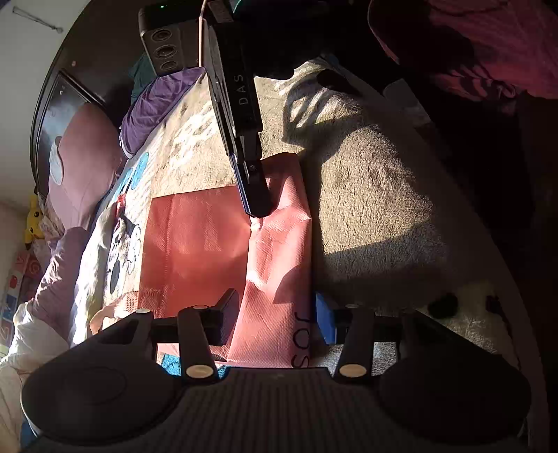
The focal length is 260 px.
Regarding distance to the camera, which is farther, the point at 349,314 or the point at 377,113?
the point at 377,113

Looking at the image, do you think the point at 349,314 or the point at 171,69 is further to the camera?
the point at 171,69

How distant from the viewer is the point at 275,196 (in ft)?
0.642

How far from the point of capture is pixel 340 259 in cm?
15.7

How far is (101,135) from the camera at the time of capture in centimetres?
71.6

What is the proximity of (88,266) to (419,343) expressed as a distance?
714mm

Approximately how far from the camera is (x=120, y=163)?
73.0cm

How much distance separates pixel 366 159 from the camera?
0.567 ft

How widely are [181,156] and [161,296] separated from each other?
0.258 metres

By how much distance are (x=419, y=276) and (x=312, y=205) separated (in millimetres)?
94

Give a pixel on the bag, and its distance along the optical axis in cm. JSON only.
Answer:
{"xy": [195, 251], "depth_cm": 21.1}

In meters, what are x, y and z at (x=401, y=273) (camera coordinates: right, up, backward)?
(0.068, -0.023, -0.128)

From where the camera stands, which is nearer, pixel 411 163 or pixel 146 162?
pixel 411 163

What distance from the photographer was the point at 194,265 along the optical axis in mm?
207

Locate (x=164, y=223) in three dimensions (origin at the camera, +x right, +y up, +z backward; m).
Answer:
(-0.104, 0.008, -0.227)

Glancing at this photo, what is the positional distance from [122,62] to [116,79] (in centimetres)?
8.0

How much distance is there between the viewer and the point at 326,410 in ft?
0.150

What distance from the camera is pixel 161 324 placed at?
9.1 cm
